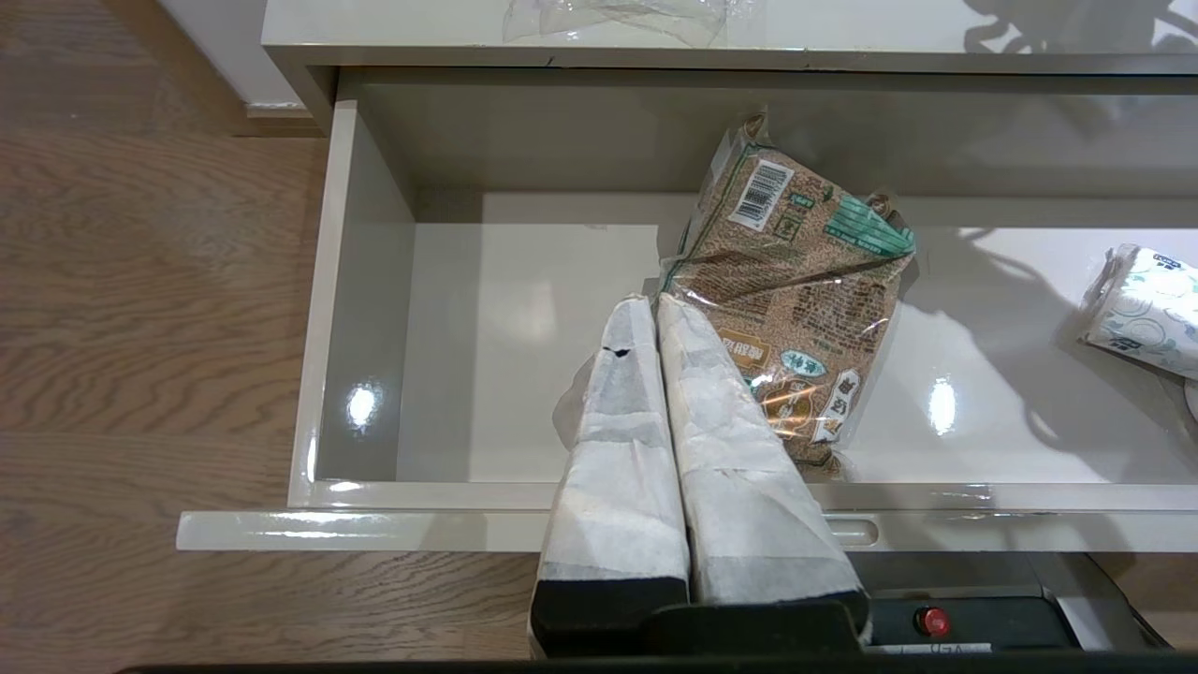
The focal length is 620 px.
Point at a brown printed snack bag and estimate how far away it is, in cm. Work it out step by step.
Pixel: (796, 251)
Endpoints: (680, 244), (880, 339)
Size in pixels = sqrt((880 - 680)^2 + (339 - 244)^2) = 221 px
Actual size ≈ 17.9 cm
Distance = focal length * actual size / size in pixels = 620 * 17.9 / 221 = 50.2 cm
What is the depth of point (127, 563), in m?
0.903
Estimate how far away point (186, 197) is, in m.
1.032
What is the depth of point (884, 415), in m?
0.532
